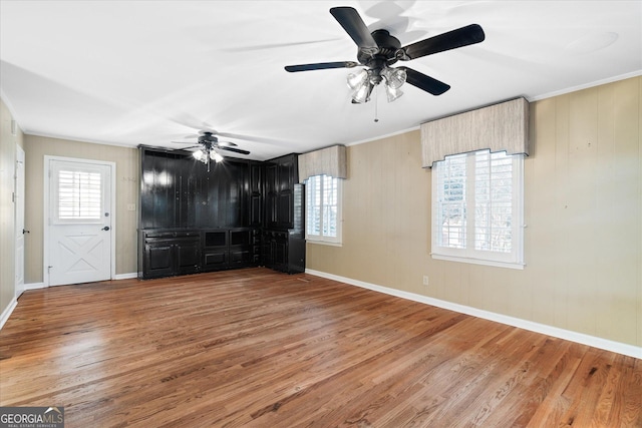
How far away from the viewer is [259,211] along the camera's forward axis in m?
7.40

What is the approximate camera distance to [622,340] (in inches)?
109

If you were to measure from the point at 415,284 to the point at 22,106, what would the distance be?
5603 mm

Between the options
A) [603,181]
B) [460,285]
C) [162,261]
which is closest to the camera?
[603,181]

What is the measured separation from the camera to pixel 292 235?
21.0 ft

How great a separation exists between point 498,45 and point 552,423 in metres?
2.65

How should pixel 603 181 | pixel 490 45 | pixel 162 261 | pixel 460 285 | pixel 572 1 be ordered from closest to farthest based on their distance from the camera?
pixel 572 1 < pixel 490 45 < pixel 603 181 < pixel 460 285 < pixel 162 261

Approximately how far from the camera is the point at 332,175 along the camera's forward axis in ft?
18.4

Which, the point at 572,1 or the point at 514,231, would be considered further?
the point at 514,231

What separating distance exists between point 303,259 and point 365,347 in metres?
3.71

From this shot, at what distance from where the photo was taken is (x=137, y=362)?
2.53 metres

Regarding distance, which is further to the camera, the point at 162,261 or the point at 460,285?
the point at 162,261

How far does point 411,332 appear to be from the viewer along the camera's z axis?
10.6ft

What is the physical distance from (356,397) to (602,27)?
10.2 feet

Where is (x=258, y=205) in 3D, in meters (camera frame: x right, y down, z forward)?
(-1.55, -0.20, 7.39)

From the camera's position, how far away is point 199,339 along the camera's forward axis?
118 inches

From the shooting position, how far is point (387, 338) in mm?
3055

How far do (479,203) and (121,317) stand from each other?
457cm

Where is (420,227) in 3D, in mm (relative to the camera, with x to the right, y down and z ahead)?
(1458, 190, 4379)

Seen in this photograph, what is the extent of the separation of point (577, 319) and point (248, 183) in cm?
631

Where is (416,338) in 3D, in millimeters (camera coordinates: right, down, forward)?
(981, 1273, 3068)

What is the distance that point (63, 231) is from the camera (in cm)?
520

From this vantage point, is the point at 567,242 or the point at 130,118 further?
the point at 130,118
